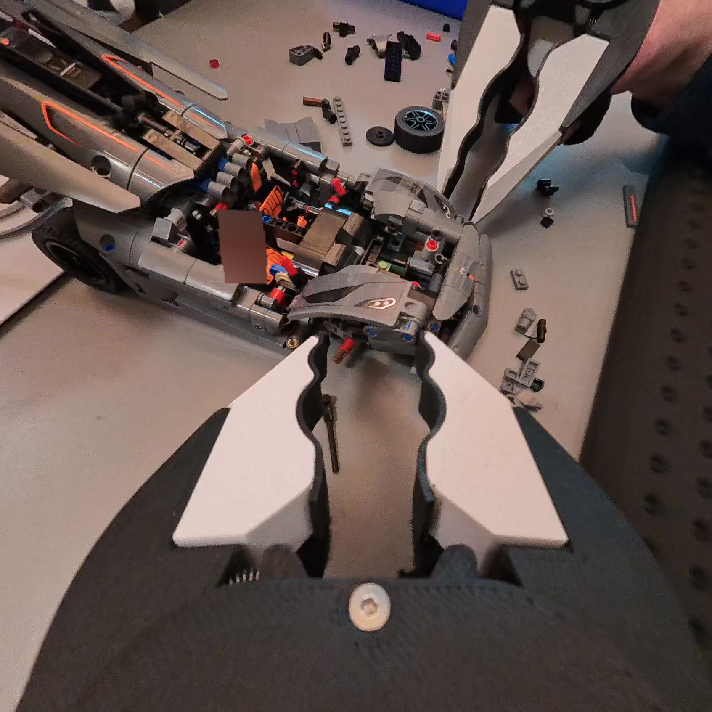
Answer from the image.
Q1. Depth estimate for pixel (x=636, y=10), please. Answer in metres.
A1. 0.168 metres

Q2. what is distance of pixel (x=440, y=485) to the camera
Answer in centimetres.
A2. 6.9 centimetres

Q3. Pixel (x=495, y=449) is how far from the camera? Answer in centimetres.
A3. 7.7 centimetres

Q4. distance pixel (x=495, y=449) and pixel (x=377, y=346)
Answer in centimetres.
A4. 10.1 centimetres

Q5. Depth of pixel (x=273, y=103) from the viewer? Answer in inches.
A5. 12.5 inches

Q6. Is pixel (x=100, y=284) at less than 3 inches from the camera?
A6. no

